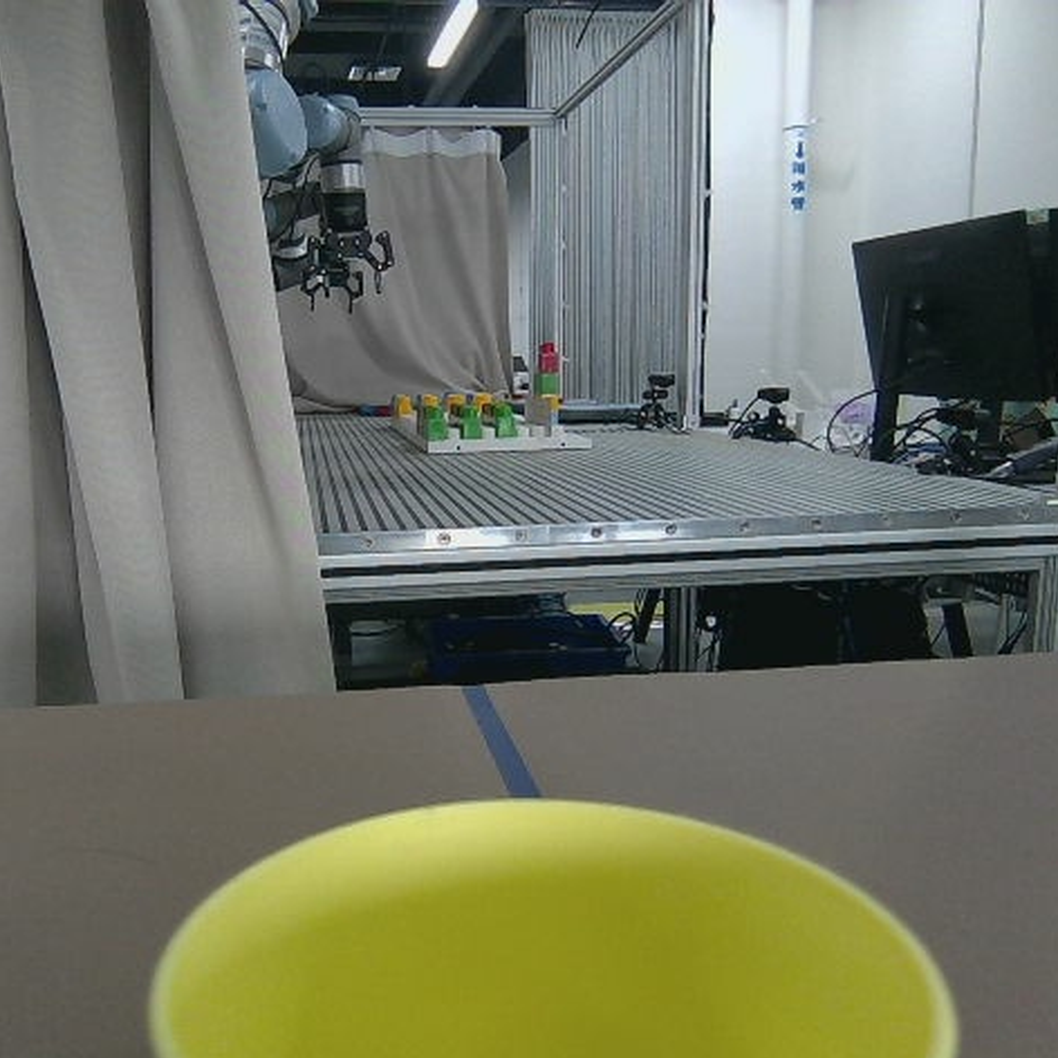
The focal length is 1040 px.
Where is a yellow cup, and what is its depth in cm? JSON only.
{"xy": [516, 935], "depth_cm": 14.9}
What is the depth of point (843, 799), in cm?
35.0
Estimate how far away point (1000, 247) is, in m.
1.738
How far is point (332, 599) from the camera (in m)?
1.035
